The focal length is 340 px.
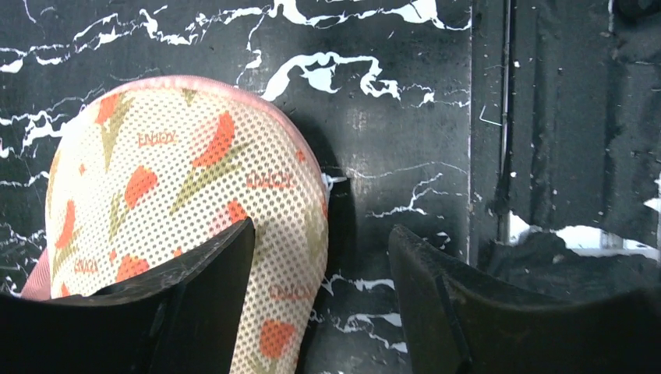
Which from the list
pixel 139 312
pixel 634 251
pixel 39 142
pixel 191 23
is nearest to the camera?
pixel 139 312

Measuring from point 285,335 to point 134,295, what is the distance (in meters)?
0.101

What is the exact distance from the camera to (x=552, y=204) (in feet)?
0.525

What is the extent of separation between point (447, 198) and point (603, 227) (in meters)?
0.070

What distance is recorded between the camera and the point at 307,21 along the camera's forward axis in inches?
7.54

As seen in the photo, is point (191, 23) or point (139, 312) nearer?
point (139, 312)

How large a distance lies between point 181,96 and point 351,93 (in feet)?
0.289

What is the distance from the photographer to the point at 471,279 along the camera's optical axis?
0.084 m

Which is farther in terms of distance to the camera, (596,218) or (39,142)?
(39,142)

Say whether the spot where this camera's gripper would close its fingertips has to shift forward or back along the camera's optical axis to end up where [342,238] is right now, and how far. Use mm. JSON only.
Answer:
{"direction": "forward", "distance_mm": 39}

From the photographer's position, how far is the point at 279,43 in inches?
7.75

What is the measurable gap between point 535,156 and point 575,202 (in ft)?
0.091

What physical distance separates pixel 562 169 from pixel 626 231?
38 mm

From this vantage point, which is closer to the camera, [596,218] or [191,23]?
[596,218]

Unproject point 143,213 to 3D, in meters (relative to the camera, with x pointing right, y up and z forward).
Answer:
(-0.088, -0.011, 0.163)

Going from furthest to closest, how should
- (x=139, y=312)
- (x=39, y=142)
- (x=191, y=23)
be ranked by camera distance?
(x=39, y=142)
(x=191, y=23)
(x=139, y=312)

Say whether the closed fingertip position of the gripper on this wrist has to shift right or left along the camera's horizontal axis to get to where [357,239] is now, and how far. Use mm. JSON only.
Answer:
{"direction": "right", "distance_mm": 20}

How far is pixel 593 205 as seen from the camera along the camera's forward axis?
0.155 metres

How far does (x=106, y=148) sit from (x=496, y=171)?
7.88 inches

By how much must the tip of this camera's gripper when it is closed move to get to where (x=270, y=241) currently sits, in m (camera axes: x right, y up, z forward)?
(-0.022, -0.005, 0.004)

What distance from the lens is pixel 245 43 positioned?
0.668 ft

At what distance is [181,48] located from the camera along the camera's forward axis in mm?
217

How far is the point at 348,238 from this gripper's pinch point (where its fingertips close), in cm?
4.2

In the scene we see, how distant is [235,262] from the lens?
0.400 ft

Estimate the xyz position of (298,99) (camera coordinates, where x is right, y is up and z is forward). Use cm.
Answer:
(-1.5, 5.2, 19.4)

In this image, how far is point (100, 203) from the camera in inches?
6.80

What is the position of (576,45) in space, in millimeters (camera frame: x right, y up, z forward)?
(117, 68, 155)
